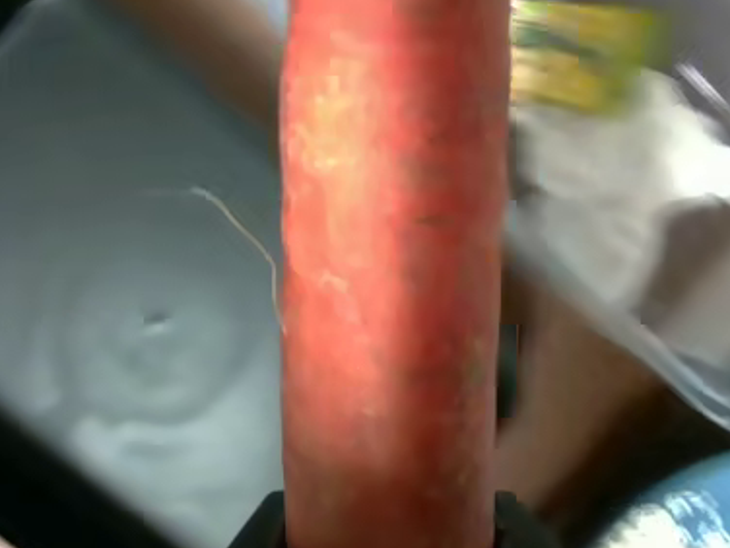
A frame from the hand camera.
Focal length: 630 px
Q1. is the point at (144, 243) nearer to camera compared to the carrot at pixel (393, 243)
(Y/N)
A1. N

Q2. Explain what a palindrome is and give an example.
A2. A palindrome is a word or phrase that reads the same forwards and backwards, such as "level".

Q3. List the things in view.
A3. There is a reddish-orange carrot with a thin root hair, a grey surface that looks like a basin or tray, a yellow item, some whitish material, and part of a shiny blue object at the bottom right.

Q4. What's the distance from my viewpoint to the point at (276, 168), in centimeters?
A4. 27.5

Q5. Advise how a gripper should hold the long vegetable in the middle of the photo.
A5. Grip it firmly around its sides, but not so hard that it snaps or bruises.

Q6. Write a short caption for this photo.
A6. Close-up of a carrot above a blurry background

